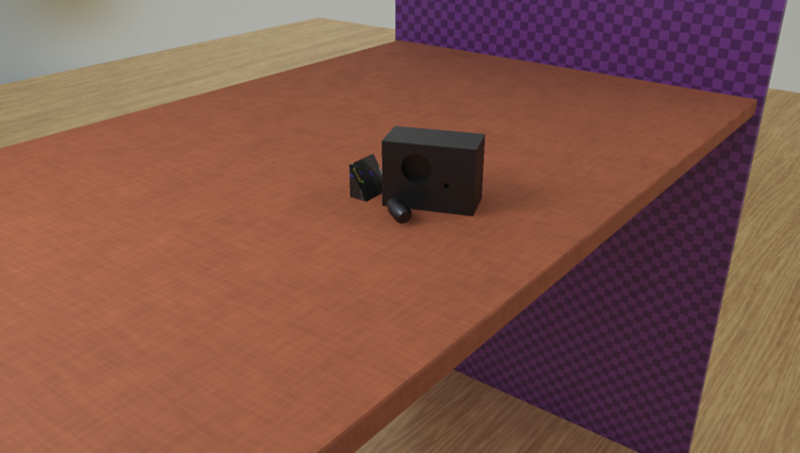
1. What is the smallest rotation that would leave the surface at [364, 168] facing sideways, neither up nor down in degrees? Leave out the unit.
31
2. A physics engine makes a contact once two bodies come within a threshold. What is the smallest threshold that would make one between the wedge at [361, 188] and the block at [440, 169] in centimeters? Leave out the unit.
0.6
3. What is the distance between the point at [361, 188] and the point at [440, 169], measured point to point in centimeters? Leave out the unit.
11.6
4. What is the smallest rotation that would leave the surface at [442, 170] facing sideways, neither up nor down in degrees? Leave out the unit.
0
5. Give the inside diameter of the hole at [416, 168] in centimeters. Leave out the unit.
3.9
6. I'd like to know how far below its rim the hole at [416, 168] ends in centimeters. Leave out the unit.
1.6
